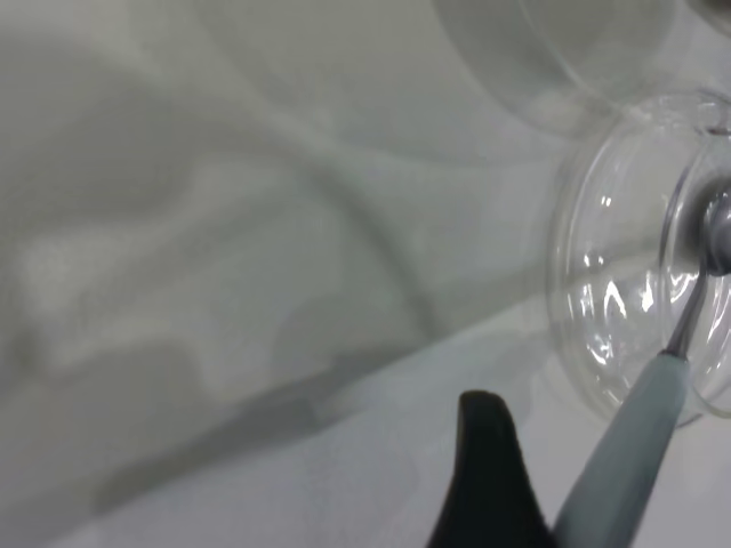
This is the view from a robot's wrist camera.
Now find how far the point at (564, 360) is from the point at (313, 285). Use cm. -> 8.0 centimeters
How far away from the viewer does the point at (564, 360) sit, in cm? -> 18.5 centimeters
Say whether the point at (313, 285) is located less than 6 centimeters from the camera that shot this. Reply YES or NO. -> NO
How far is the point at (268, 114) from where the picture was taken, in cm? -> 12.9 centimeters
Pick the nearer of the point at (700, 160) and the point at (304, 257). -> The point at (304, 257)
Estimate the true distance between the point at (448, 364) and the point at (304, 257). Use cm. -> 4.6 centimeters
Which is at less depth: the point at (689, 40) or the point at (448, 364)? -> The point at (448, 364)
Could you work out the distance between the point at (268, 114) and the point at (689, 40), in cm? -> 13.5 centimeters
